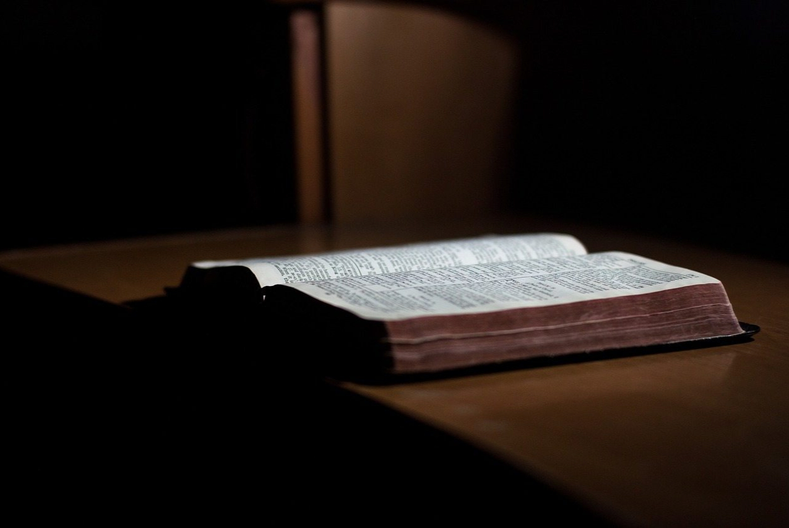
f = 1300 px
What's the range from the camera to the open book at (476,301)?
24.6in

depth of point (456,438)
21.2in

how far away is point (465,452) from the camera in this shot
21.1in

depth from camera for point (133,320)
30.7in

What distance separates point (646,295) from the camera?
25.4in

Distance from point (646,295) to the open book at (476,301)?
3.5in

